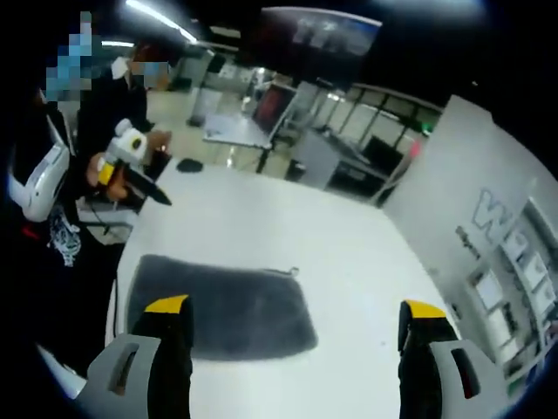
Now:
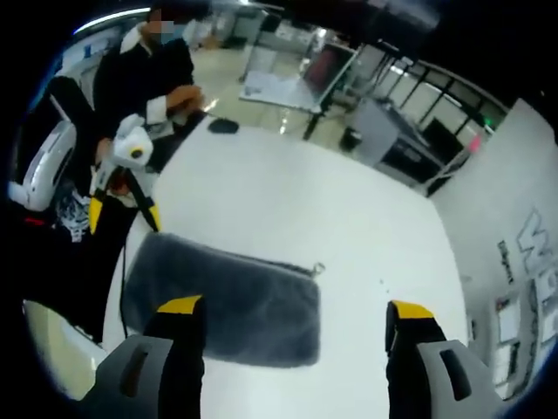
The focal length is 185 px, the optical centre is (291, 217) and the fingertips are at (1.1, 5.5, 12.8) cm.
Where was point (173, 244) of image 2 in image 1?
[166, 261]
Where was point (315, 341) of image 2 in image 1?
[309, 327]
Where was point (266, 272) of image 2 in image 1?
[251, 276]
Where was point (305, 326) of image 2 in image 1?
[296, 316]
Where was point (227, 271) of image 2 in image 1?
[217, 279]
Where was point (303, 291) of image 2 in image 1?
[287, 287]
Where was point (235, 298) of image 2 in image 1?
[230, 300]
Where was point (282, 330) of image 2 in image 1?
[278, 321]
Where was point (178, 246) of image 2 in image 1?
[170, 262]
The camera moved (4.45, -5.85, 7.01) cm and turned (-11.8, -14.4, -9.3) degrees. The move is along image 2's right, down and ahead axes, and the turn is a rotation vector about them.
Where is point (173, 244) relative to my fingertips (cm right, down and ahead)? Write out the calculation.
In image 1: (166, 261)
Lens distortion: too large to triangulate
Depth ~ 26.7 cm
Right of the camera ~ -20.0 cm
Down from the camera ~ 4.6 cm
From the fingertips = (right, down, depth) - fingertips = (-20.0, 4.6, 26.7) - (1.1, 5.5, 12.8) = (-21.1, -0.9, 13.9) cm
Is that point where the fingertips would close? no
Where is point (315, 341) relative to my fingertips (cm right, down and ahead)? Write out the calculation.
In image 1: (309, 327)
Lens distortion: too large to triangulate
Depth ~ 25.9 cm
Right of the camera ~ 4.0 cm
Down from the camera ~ 20.8 cm
From the fingertips = (right, down, depth) - fingertips = (4.0, 20.8, 25.9) - (1.1, 5.5, 12.8) = (2.9, 15.3, 13.1) cm
Is that point where the fingertips would close? no
